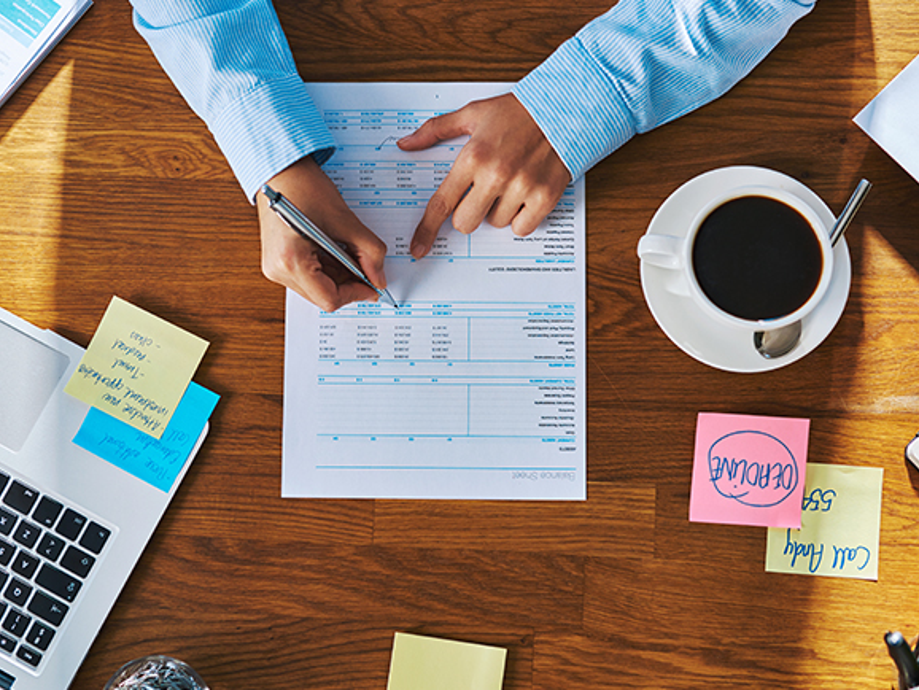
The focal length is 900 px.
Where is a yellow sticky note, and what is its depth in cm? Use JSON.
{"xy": [137, 368], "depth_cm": 62.2}
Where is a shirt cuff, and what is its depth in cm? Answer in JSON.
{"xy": [576, 107], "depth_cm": 60.6}
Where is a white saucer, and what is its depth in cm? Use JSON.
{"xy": [705, 326], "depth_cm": 59.9}
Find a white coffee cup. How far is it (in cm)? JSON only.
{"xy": [684, 258], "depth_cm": 55.8}
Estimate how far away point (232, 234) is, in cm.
63.7
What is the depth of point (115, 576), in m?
0.605
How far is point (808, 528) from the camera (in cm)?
60.6
